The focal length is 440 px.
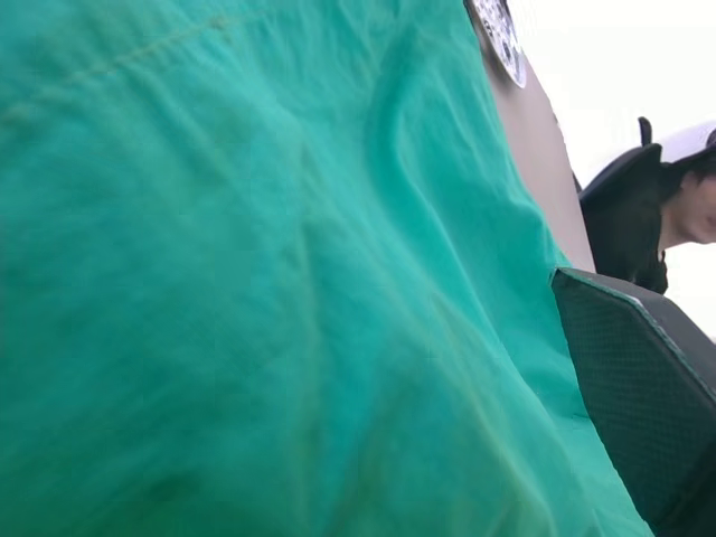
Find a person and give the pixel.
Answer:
[684, 213]

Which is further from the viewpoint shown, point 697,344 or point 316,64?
point 316,64

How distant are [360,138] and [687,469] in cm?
13.4

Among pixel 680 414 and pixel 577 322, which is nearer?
pixel 680 414

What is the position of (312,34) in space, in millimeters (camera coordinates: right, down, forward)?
(-16, -80, 150)

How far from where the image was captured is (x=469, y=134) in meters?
0.219

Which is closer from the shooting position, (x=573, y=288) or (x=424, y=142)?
(x=573, y=288)

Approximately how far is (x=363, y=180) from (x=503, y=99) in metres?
0.331

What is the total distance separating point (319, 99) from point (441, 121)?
0.080m

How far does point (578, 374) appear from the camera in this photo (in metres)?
0.089

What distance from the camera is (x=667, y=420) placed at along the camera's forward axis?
0.062m

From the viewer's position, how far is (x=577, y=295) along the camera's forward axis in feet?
0.293

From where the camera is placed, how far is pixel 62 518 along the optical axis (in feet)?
0.226

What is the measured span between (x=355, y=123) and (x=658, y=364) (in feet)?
0.413

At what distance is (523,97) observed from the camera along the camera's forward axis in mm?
530

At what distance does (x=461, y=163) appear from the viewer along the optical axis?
211 millimetres

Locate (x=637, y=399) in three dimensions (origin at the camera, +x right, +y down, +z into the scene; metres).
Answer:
(0.044, 0.021, 0.069)

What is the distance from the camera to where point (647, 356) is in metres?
0.066

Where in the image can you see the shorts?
(281,280)
